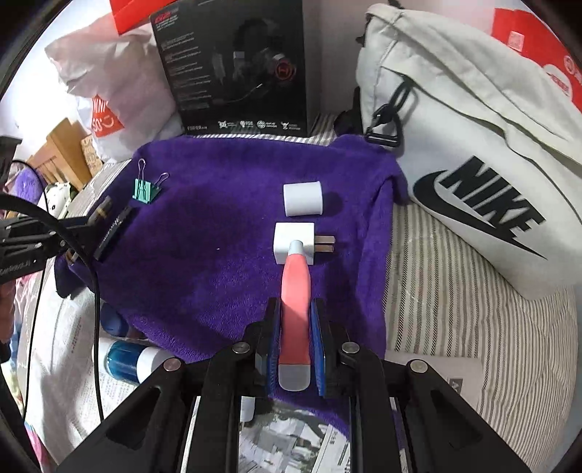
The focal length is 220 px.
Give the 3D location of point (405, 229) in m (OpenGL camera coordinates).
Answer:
(0.104, 0.017, -0.193)

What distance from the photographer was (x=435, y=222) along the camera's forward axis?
19.6 cm

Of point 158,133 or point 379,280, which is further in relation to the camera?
point 158,133

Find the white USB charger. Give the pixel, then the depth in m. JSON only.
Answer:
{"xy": [285, 235], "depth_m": 0.159}

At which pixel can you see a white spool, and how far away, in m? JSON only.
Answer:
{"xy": [302, 199], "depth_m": 0.181}

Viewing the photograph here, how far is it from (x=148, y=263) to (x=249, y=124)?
8.92 inches

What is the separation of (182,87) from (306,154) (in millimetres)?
227

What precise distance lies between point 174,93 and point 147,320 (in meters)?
0.32

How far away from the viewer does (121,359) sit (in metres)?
0.11

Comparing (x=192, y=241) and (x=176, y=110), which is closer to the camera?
(x=192, y=241)

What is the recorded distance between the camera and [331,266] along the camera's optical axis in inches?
6.79

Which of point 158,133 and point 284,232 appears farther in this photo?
point 158,133

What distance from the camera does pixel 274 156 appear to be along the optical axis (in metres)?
0.22

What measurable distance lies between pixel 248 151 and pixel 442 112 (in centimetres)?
19.4

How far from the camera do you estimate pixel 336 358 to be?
7.3cm

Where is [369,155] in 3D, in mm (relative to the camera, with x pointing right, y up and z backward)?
(69, 86, -188)

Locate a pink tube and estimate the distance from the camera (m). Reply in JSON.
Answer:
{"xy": [297, 309], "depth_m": 0.115}

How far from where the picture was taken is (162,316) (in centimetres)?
15.7

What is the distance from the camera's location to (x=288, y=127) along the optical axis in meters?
0.27

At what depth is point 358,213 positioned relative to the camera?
0.19m
